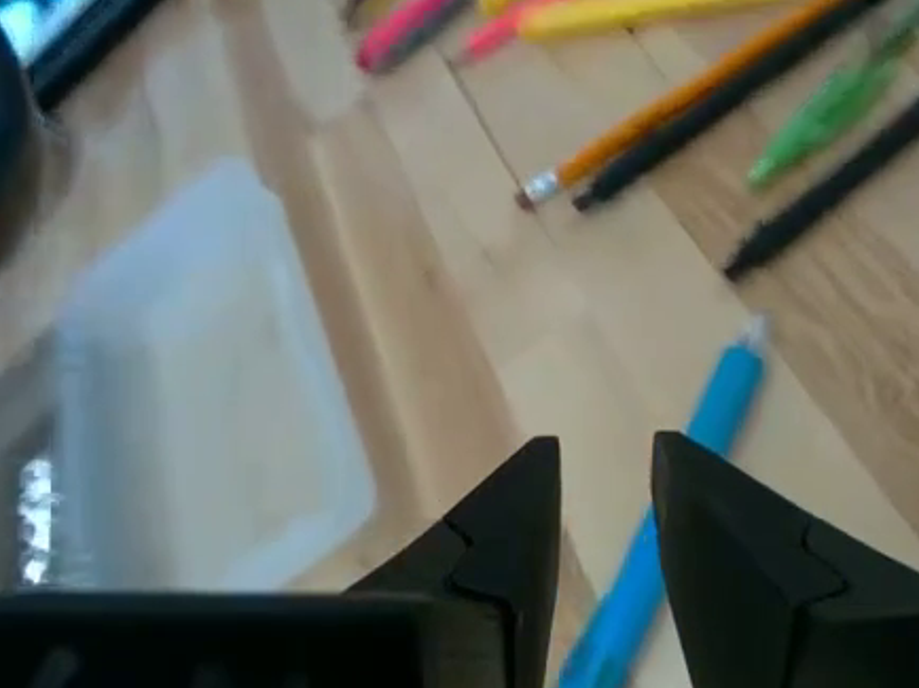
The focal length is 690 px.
[request] To reach the green pen seen at (845, 98), which way would the orange pencil seen at (596, 153) need to slide across the image, right or left?
[reply] Right.
[request] When the blue pen seen at (600, 659) is moved to the green pen seen at (845, 98), does it go right or left in the photo?
[reply] Right.
[request] Relative to the green pen seen at (845, 98), is the blue pen seen at (600, 659) up or down in the image?
[reply] Down.
